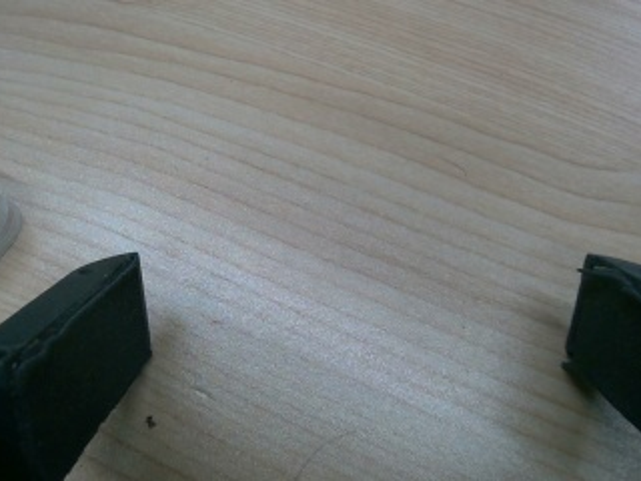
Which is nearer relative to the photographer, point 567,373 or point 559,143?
point 567,373

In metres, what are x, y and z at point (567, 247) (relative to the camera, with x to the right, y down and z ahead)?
(0.060, 0.002, 0.106)

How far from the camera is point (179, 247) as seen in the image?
106 millimetres

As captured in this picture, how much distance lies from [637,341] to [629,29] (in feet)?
0.402

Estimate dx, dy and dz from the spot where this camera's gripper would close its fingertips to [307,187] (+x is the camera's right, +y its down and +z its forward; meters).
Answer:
(-0.012, -0.020, 0.002)

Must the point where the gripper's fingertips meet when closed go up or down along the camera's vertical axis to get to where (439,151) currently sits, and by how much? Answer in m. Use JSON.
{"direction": "up", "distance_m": 0.031}

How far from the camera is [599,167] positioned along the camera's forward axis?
11.6 cm

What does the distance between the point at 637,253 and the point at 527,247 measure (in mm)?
27

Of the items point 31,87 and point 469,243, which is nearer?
point 469,243

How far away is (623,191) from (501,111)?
1.50 inches

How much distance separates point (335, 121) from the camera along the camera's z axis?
12.4 centimetres

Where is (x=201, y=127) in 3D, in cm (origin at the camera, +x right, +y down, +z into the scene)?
(-3.4, -3.2, 12.3)

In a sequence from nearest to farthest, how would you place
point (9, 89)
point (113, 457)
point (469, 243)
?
point (113, 457) → point (469, 243) → point (9, 89)

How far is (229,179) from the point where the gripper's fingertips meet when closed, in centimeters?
3.9

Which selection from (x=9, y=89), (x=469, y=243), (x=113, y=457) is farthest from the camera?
(x=9, y=89)

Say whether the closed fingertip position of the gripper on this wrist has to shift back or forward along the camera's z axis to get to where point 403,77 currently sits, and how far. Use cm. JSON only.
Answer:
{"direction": "forward", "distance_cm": 1.9}

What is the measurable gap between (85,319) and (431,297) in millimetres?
71

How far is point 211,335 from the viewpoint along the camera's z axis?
9.7cm

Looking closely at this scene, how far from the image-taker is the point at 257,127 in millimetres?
123

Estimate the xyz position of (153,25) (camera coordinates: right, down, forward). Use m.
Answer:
(-0.055, -0.071, 0.142)

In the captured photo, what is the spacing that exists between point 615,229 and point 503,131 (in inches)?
1.50

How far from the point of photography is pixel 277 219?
0.110m

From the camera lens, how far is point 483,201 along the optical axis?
11.2cm

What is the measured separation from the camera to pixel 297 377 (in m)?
0.093

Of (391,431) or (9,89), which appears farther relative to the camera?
(9,89)

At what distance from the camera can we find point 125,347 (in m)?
0.076

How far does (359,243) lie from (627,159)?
78 millimetres
